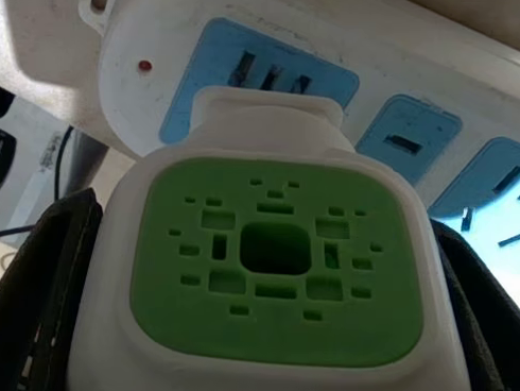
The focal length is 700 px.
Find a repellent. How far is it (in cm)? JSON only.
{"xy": [267, 345], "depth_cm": 8.1}
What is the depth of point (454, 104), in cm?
15.5
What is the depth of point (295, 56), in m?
0.151
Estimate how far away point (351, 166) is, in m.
0.099
